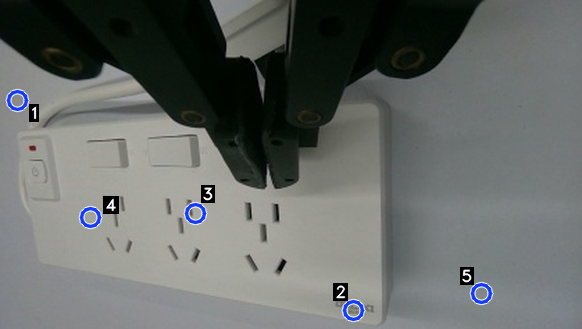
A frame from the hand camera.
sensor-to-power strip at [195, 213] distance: 0.140 meters
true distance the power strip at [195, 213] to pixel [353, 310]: 0.081 meters
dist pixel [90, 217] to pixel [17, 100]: 0.125 meters
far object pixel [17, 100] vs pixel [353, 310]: Pixel [17, 100]
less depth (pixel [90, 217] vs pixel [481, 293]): Pixel [481, 293]
